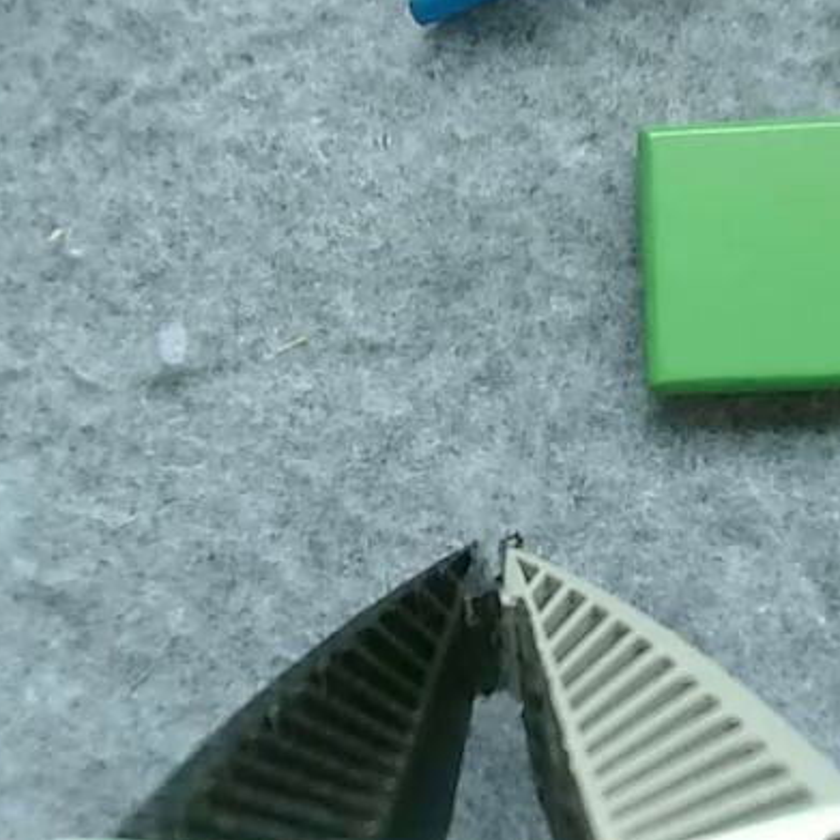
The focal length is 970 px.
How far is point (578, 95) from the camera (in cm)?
13.8
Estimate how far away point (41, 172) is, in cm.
14.3
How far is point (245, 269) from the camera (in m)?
0.140
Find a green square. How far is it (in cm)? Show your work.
Position in the image: (780, 243)
Edges: (775, 122), (788, 389)
Size in pixels = sqrt((788 - 775)^2 + (389 - 122)^2) = 267 px
Physical size ≈ 3.4 cm
Distance from the camera = focal length * physical size / size in pixels = 970 * 3.4 / 267 = 12.4 cm
